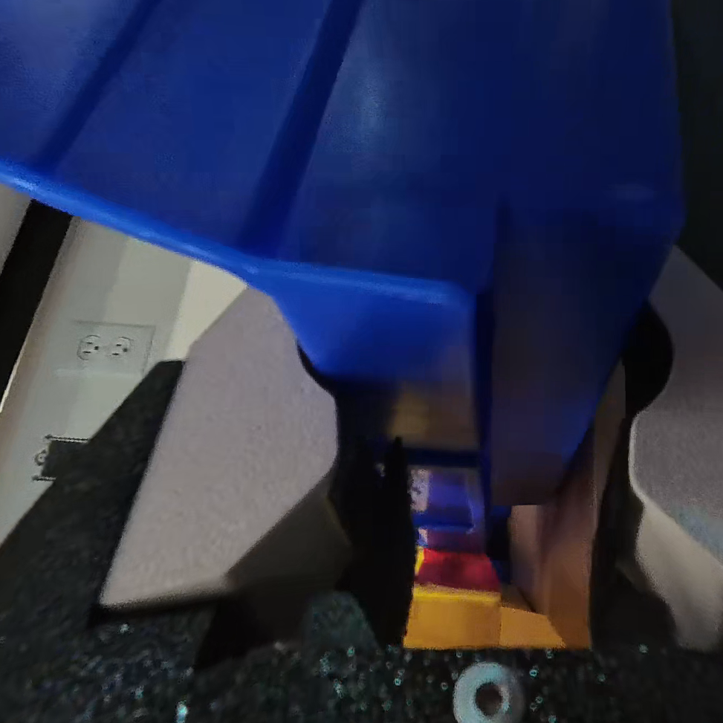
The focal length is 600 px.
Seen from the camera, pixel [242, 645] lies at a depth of 74 mm.
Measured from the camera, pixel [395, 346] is 80 mm away.
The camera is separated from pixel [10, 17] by 80 mm.
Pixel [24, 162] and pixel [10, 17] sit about 23 mm from each other.
